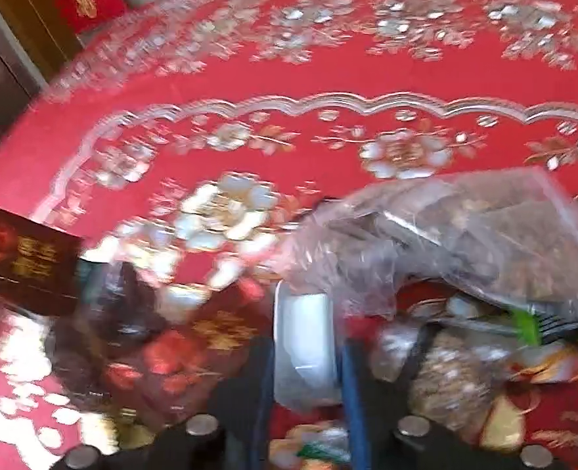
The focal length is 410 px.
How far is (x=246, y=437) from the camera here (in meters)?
0.076

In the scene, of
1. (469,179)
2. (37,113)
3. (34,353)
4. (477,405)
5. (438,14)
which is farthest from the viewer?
(37,113)

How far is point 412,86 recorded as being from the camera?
0.247 m

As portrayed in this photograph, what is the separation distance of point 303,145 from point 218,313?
0.396 ft

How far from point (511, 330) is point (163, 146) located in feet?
0.832

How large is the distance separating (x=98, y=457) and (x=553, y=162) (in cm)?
23.2

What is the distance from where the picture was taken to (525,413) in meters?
0.116

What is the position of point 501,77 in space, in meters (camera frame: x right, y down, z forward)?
(0.141, -0.107, 0.231)

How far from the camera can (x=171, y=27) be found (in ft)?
1.436

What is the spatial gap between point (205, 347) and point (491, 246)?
0.113 metres

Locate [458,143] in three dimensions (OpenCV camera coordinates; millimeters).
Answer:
(94, -52, 208)

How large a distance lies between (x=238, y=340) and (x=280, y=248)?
62 millimetres

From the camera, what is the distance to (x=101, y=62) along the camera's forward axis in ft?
1.473

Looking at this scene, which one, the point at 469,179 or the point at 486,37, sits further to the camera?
the point at 486,37

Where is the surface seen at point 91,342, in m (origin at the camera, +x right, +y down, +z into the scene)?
(-0.090, 0.048, 0.163)

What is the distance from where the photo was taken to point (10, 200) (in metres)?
0.326

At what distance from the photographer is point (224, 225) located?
222mm

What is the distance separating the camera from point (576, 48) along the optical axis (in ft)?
0.755

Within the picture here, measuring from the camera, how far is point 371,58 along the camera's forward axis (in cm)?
27.7

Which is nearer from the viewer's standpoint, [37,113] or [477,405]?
[477,405]

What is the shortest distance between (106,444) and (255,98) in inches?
9.60

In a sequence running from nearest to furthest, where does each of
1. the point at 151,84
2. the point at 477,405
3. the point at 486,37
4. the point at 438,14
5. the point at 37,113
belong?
1. the point at 477,405
2. the point at 486,37
3. the point at 438,14
4. the point at 151,84
5. the point at 37,113

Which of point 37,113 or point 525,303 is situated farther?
point 37,113
